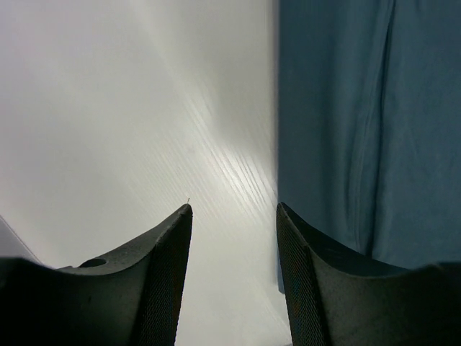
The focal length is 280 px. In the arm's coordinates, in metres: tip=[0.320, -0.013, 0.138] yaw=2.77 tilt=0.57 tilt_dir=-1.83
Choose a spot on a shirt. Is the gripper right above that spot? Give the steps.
Shirt: pixel (360, 108)
Spot straight below the gripper: (242, 152)
Error right in the picture ≈ 0.105 m
Error up in the picture ≈ 0.041 m
Picture right, in the arm's axes = (cos(yaw), sin(yaw)) = (cos(2.77), sin(2.77)) = (-0.932, 0.363)
Picture up, in the arm's axes = (-sin(yaw), cos(yaw)) = (-0.363, -0.932)
Move = error right × picture right + error up × picture up = 0.105 × (-0.932, 0.363) + 0.041 × (-0.363, -0.932) = (-0.113, 0.000) m
Goal = tip + move = (0.320, -0.013) + (-0.113, 0.000) = (0.207, -0.013) m
Length of the move = √((-0.113)² + 0.000²) = 0.113 m
Lined up (within 0.02 m)? 0.113 ≥ 0.02, so no
